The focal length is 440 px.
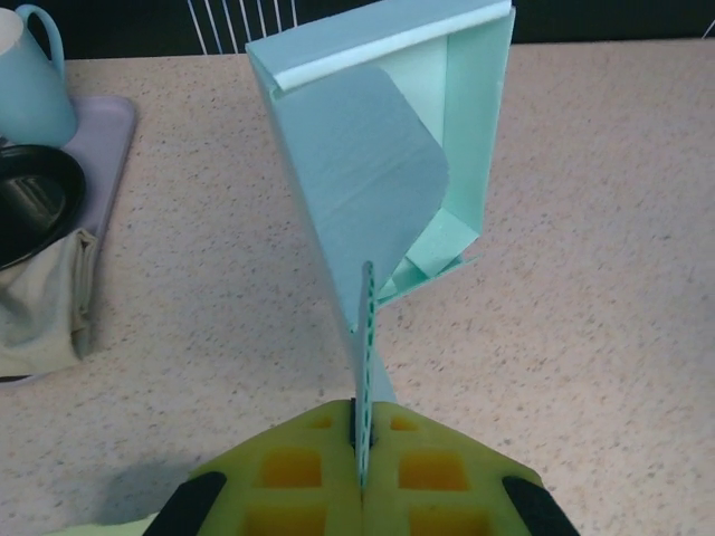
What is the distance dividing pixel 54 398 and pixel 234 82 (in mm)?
361

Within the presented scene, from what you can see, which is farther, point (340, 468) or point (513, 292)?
point (513, 292)

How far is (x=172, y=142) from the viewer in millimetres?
444

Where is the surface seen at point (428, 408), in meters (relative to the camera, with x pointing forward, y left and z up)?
(0.316, -0.052, -0.102)

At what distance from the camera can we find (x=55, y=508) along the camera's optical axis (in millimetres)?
284

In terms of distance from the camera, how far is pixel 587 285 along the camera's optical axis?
36.5 cm

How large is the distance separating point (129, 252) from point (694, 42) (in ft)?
2.231

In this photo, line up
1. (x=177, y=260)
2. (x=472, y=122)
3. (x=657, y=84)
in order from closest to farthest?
(x=472, y=122)
(x=177, y=260)
(x=657, y=84)

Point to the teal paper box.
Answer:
(369, 156)

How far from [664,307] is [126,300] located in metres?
0.443

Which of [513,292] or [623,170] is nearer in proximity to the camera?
[513,292]

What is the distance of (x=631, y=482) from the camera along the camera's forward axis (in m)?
0.291

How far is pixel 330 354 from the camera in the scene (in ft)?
1.100

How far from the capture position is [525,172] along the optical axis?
425 mm

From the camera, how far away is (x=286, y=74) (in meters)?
0.154

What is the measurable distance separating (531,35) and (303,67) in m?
0.476

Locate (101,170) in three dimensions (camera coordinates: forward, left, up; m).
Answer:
(0.418, 0.248, 0.094)

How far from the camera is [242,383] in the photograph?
324 millimetres
